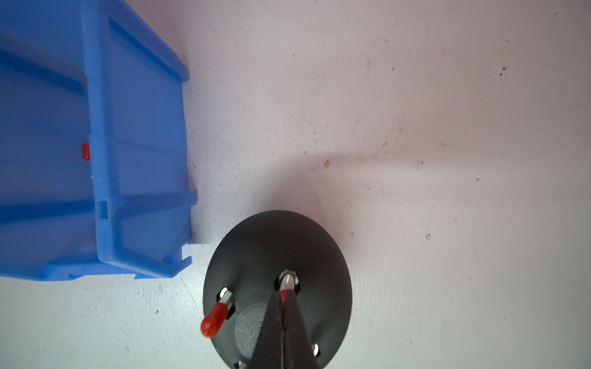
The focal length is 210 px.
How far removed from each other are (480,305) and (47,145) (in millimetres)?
484

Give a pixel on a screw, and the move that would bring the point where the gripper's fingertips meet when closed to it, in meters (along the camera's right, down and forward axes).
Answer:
(287, 281), offset (0.000, 0.004, 0.028)

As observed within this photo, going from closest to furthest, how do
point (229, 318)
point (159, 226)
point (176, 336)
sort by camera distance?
point (229, 318) → point (159, 226) → point (176, 336)

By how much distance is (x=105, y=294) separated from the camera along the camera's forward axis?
266 mm

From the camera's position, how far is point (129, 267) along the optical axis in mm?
151

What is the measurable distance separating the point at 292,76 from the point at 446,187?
20.1 cm

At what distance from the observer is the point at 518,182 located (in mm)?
210

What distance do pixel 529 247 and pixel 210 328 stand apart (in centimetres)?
30.3

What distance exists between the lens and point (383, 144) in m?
0.22

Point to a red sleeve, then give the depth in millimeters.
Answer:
[212,321], 106 millimeters

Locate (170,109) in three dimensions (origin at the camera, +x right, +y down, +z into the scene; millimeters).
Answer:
(-122, -74, 219)

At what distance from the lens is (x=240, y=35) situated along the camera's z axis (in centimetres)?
24.1

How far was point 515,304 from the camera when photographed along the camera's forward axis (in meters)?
0.21

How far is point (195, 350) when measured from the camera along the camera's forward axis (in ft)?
0.83

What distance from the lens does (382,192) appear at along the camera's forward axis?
22.4 cm

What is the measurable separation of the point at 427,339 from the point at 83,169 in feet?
1.43

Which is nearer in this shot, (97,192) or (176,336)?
(97,192)

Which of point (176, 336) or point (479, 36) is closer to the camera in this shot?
point (479, 36)

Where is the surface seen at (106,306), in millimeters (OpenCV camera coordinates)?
(-231, 148, 266)
